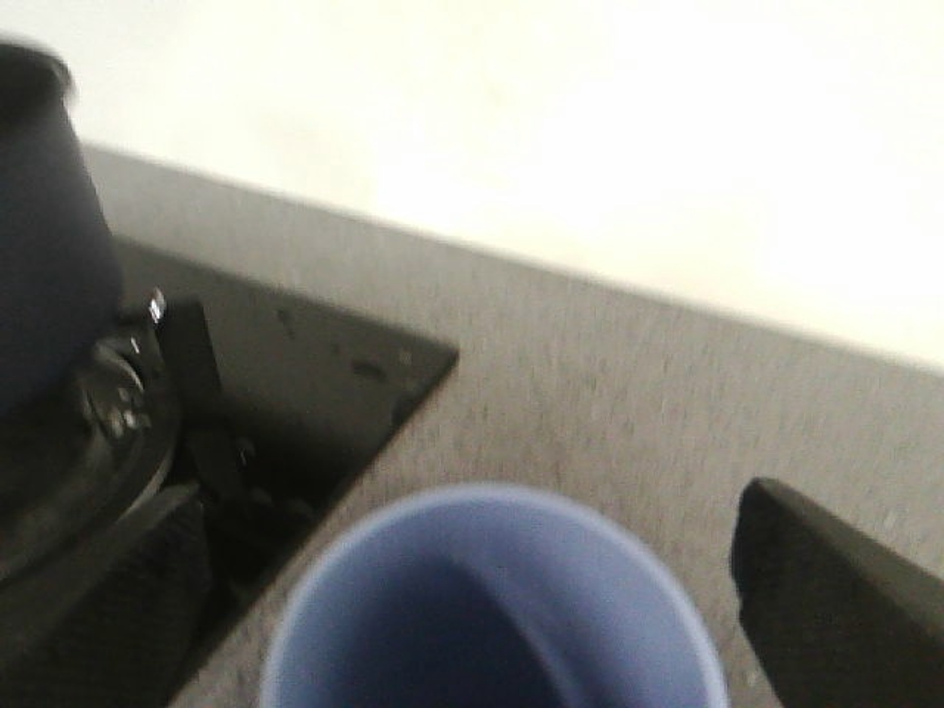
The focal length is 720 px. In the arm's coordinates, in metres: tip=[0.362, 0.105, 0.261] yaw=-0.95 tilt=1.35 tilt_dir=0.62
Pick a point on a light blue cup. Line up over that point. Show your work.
Light blue cup: pixel (477, 596)
Where the gripper would land: below the picture
Error right in the picture ≈ -0.001 m
Error up in the picture ≈ 0.033 m
Picture right, in the arm's axes = (cos(yaw), sin(yaw)) = (cos(-0.95), sin(-0.95)) = (0.582, -0.813)
Picture up, in the arm's axes = (-sin(yaw), cos(yaw)) = (0.813, 0.582)
Move = error right × picture right + error up × picture up = -0.001 × (0.582, -0.813) + 0.033 × (0.813, 0.582) = (0.026, 0.020) m
Target = tip + move = (0.362, 0.105) + (0.026, 0.020) = (0.388, 0.125) m
Distance to move = √(0.026² + 0.020²) = 0.033 m
Already lined up (within 0.02 m)? 0.033 ≥ 0.02, so no
